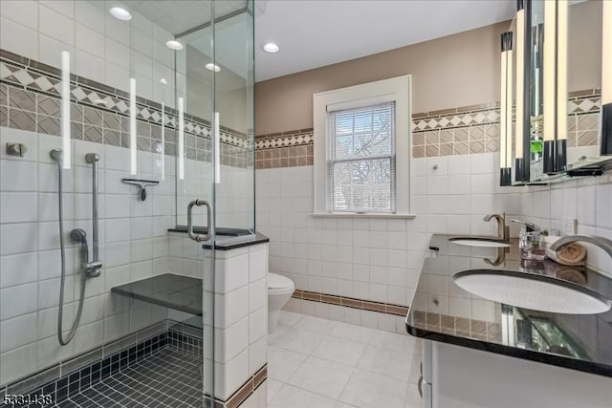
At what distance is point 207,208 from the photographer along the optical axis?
1.50 m

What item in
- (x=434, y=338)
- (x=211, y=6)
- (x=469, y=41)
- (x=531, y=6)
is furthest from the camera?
(x=469, y=41)

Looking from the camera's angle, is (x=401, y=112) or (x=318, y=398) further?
(x=401, y=112)

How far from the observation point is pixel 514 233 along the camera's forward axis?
2066mm

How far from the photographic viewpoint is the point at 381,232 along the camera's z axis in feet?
8.04

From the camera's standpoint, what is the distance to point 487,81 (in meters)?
2.12

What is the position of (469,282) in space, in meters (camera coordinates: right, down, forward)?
(0.60, 0.29, 1.02)

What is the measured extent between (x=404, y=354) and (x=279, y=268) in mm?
1402

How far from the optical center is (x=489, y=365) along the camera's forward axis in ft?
1.94

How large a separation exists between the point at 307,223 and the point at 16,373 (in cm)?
210

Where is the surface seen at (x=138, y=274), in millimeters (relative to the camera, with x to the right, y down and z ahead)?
(-1079, 455, 1775)

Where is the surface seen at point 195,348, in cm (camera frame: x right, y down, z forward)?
(-57, 74, 141)

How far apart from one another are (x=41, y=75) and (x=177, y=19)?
95 cm

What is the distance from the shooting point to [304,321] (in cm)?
263

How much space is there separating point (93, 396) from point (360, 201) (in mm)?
2235

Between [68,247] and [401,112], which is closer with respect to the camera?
[68,247]

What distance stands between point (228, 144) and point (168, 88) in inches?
26.7

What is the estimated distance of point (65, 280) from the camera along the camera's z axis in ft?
4.88

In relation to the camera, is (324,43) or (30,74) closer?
(30,74)

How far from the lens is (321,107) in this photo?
269 centimetres

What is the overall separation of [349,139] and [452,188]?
0.99 metres

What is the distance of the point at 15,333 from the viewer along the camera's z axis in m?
1.31

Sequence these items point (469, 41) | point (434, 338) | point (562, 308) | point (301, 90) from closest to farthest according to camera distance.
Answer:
point (434, 338), point (562, 308), point (469, 41), point (301, 90)
